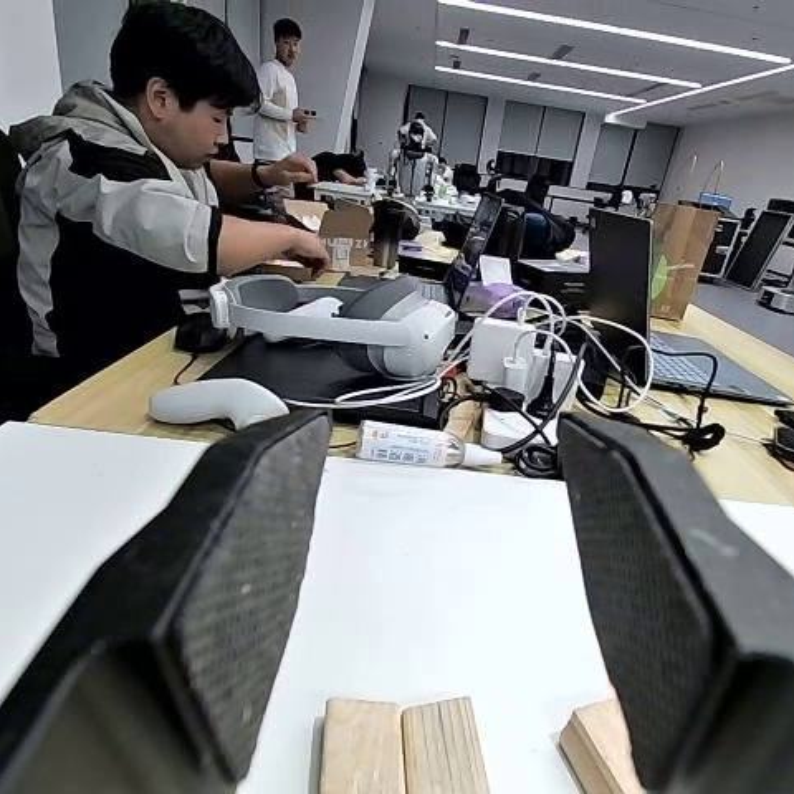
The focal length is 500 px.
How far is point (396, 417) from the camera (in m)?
0.521
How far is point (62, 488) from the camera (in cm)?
37.4
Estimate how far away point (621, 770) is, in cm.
22.0
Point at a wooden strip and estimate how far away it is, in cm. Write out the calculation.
Pixel: (442, 748)
Edges: (403, 753), (479, 745)
Size in the image = √((479 - 403)² + (753 - 745)²) = 76 px
True size ≈ 3.4 cm
Distance from the camera = focal length × true size / size in the image = 500 × 3.4 / 76 = 22.4 cm
